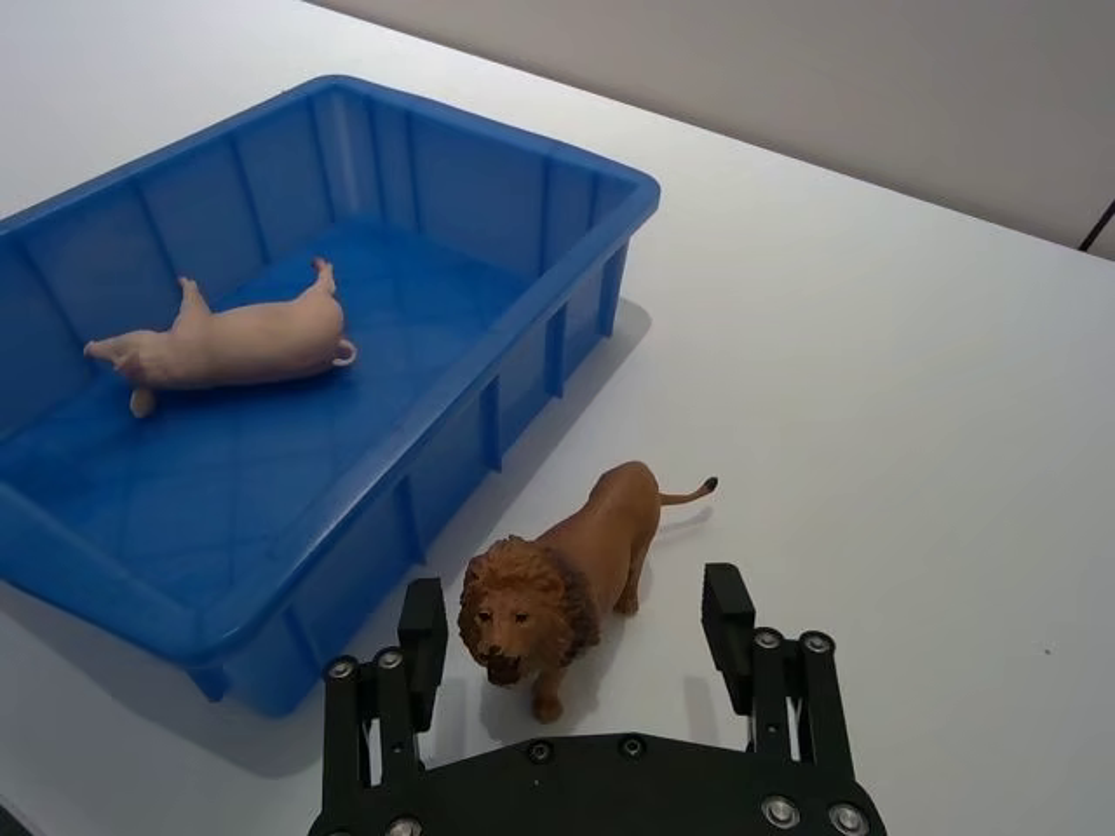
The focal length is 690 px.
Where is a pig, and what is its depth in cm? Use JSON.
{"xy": [225, 342], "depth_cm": 25.9}
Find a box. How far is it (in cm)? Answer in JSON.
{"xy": [523, 159], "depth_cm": 29.7}
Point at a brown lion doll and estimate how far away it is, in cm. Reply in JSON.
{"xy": [558, 584], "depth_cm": 15.9}
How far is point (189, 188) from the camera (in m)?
0.277
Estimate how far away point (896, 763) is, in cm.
20.2
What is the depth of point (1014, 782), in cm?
20.0
